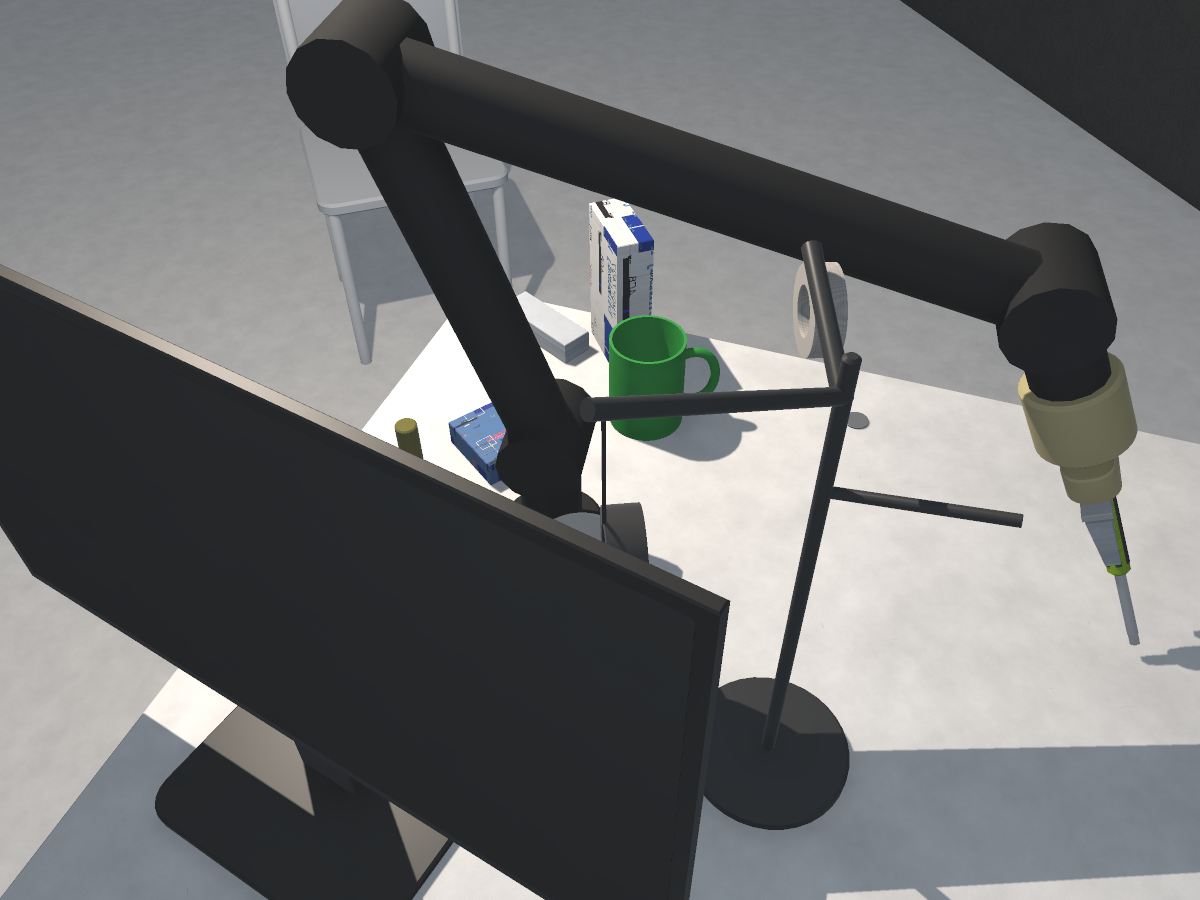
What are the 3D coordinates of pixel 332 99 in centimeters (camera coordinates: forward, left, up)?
(62.7, 16.7, 21.9)

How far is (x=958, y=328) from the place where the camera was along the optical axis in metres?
2.635

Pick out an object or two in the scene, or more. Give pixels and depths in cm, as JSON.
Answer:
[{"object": "block", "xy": [554, 329], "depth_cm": 114.8}, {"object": "mug", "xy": [652, 376], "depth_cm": 99.4}]

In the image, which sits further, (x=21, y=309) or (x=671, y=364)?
(x=671, y=364)

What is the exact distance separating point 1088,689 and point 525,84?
660 mm

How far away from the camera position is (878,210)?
655 millimetres

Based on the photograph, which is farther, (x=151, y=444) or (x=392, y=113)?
(x=392, y=113)

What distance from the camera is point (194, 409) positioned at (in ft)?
1.548

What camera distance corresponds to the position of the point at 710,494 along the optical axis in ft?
3.286

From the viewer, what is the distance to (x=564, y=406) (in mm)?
831

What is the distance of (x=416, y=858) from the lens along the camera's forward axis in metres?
0.734

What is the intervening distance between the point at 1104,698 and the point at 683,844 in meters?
0.517

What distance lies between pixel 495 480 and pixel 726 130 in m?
2.703

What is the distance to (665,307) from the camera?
2710 millimetres

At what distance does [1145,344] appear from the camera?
101.63 inches

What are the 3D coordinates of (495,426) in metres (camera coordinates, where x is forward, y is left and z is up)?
(1.031, 0.107, 0.024)

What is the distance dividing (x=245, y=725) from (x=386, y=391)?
172.0 cm

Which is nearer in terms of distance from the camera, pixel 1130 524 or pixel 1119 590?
pixel 1119 590
